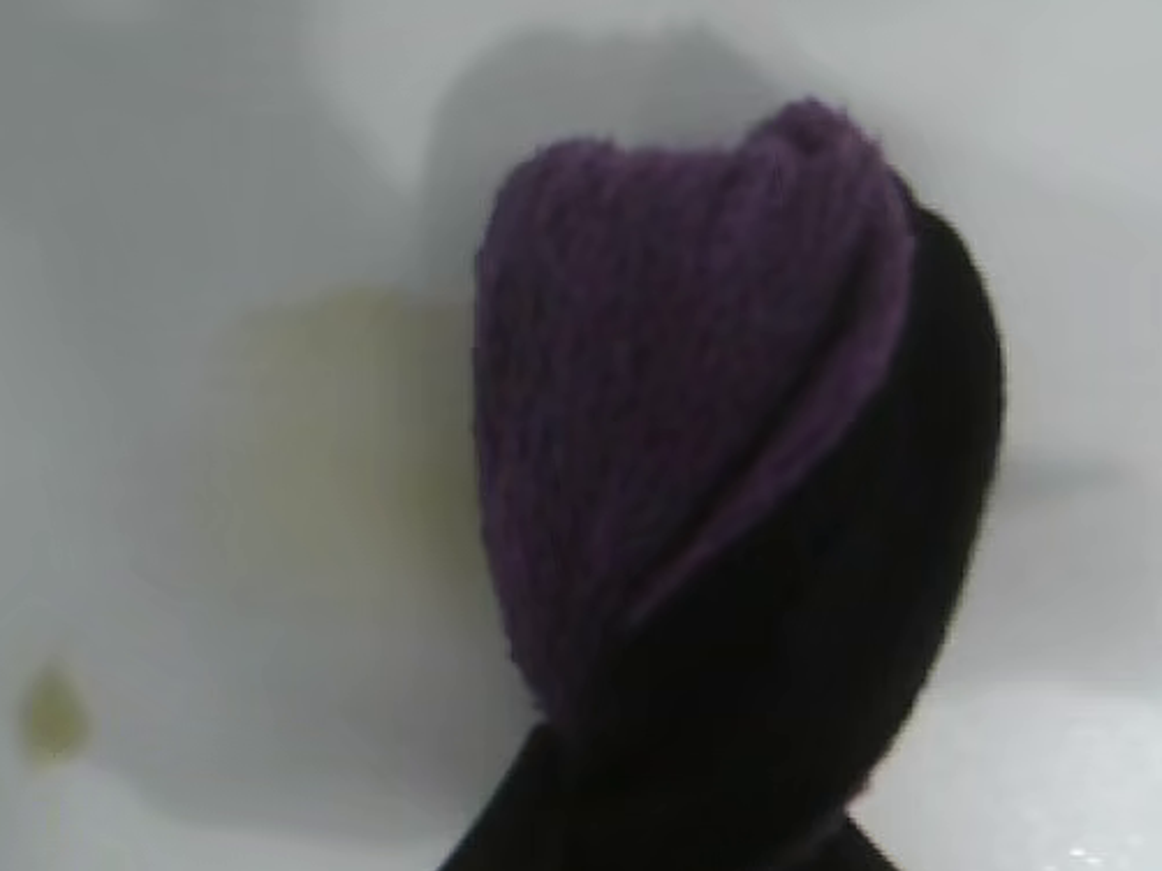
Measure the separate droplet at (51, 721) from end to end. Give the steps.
Actual size: about 1.1 cm
Endpoints: (32, 678), (68, 761)
Size in pixels = sqrt((68 - 32)^2 + (761 - 678)^2) = 90 px
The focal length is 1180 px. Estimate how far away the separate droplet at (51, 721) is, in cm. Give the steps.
Depth = focal length * actual size / size in pixels = 1180 * 1.1 / 90 = 14.4 cm
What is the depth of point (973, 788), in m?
0.135
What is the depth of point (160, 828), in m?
0.143
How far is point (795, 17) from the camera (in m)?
0.121
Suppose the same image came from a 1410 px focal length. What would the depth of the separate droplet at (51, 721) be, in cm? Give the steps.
Depth = focal length * actual size / size in pixels = 1410 * 1.1 / 90 = 17.2 cm
